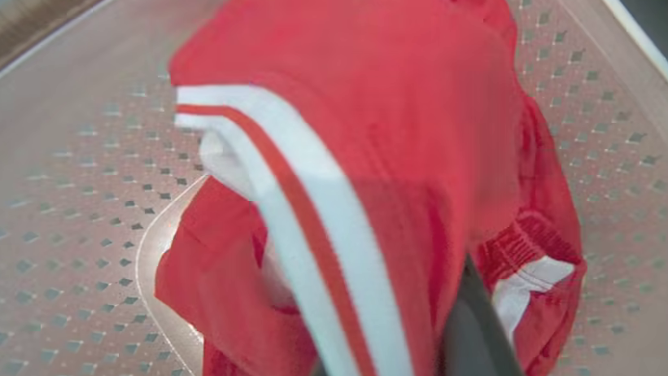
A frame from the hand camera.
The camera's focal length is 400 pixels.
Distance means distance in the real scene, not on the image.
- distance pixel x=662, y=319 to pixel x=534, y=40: 14.5cm
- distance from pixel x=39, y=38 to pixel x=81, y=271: 11.4cm
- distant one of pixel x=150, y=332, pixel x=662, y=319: pixel x=150, y=332
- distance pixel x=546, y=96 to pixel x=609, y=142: 4.3cm
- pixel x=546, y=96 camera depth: 20.9cm
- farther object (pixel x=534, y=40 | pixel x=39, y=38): pixel x=534, y=40
